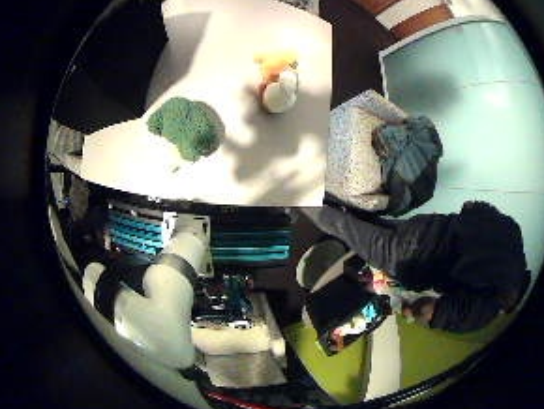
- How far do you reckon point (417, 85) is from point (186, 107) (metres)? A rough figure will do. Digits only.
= 2.37
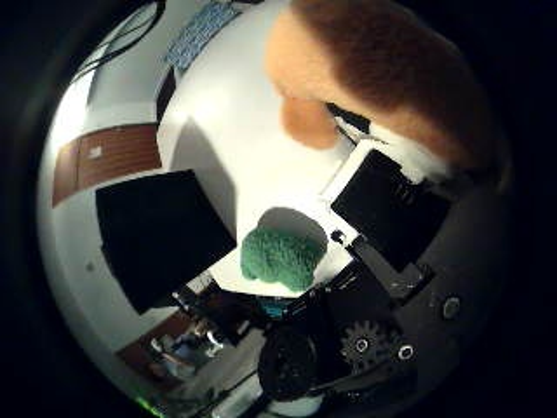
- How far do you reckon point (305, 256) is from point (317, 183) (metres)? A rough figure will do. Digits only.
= 0.11
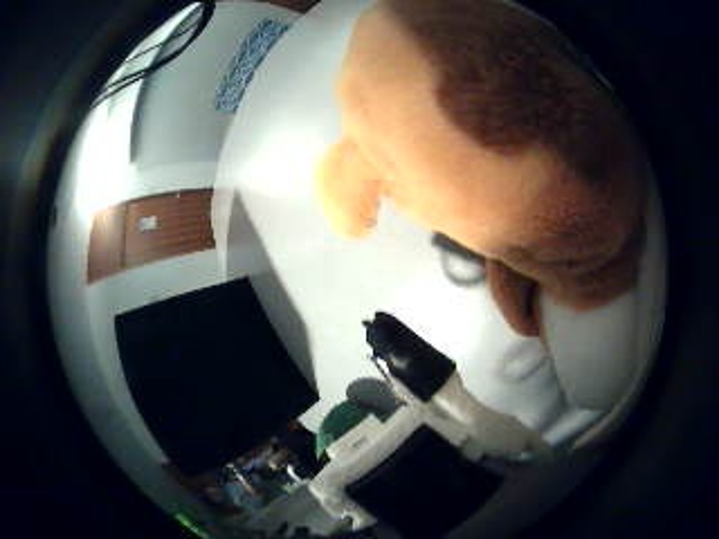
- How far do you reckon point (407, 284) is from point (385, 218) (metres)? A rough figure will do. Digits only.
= 0.04
